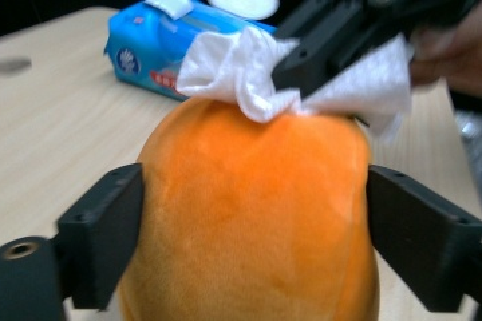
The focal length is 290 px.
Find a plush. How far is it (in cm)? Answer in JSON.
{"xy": [255, 252], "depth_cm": 7.5}
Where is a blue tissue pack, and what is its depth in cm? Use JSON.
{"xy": [150, 40], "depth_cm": 28.7}
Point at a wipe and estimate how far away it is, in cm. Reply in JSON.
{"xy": [230, 62], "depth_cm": 9.3}
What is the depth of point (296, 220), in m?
0.076
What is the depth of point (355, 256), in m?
0.077
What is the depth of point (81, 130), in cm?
27.3
